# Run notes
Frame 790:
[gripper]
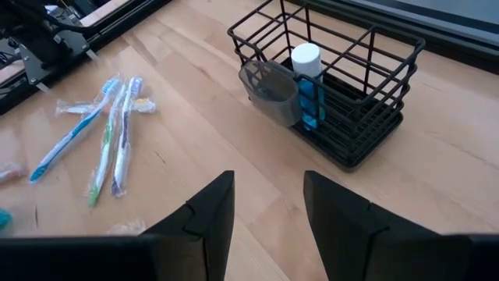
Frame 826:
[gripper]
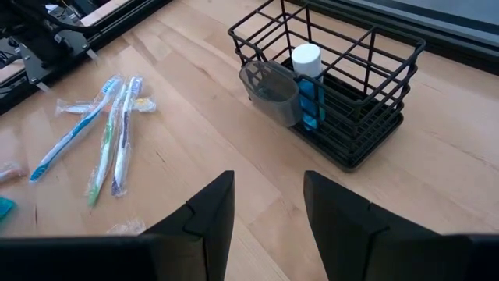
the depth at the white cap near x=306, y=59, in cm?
19.6 cm
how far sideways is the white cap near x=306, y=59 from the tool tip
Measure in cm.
Right 3.5 cm
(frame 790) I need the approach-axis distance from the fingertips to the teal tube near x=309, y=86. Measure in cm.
11.1 cm
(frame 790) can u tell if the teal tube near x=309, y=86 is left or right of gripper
Right
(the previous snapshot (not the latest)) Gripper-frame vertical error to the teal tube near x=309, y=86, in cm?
Up 2.3 cm
